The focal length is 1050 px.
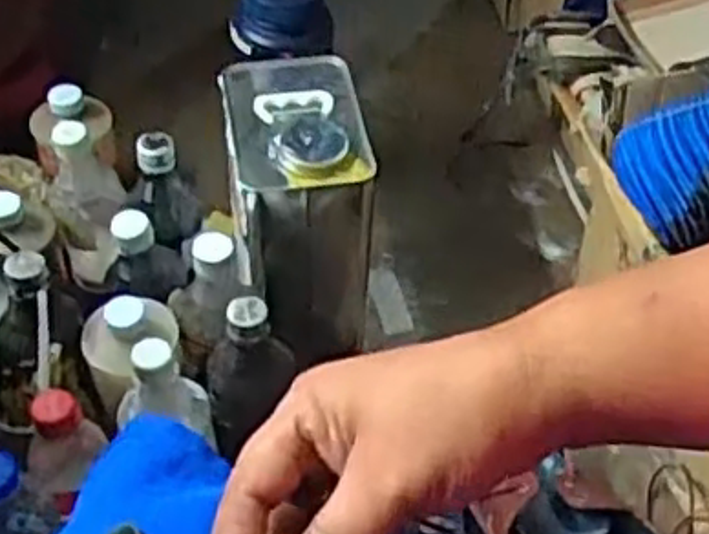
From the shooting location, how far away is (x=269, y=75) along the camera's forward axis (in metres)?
0.893

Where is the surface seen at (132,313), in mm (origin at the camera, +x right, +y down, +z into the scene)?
(-168, 36, 803)

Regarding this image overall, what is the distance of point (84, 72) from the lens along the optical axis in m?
1.280

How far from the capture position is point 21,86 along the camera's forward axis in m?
1.183

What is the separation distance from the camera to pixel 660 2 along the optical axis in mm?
1020

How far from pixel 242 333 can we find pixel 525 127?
50.3 cm

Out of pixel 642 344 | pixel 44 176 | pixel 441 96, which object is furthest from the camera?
pixel 441 96

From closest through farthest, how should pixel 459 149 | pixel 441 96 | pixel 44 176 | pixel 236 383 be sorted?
1. pixel 236 383
2. pixel 44 176
3. pixel 459 149
4. pixel 441 96

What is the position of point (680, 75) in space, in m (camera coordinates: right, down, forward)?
(0.275, -0.161, 0.878)

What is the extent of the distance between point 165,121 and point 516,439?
998 millimetres

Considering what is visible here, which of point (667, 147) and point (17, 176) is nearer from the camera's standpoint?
point (667, 147)

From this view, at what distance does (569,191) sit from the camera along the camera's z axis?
1.117 meters

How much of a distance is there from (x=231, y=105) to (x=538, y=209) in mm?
396

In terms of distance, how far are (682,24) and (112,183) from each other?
57.3 centimetres

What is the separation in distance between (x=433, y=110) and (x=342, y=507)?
0.930 meters

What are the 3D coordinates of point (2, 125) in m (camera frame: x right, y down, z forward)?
(-0.379, -0.152, 1.149)

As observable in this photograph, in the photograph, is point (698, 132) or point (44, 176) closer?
point (698, 132)

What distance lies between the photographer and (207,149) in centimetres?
123.9

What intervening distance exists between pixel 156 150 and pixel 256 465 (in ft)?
1.858

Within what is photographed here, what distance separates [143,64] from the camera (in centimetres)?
127.5

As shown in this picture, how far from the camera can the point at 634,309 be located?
0.337 metres

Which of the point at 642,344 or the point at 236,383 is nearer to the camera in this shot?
the point at 642,344

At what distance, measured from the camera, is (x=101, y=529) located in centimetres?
41.1
